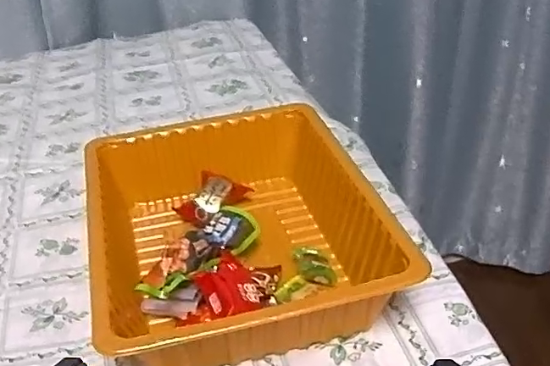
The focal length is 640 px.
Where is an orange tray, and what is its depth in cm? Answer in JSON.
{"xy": [313, 198], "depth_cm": 56.2}
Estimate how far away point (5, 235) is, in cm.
56.2
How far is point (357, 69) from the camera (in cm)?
119.9
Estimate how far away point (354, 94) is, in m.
1.230
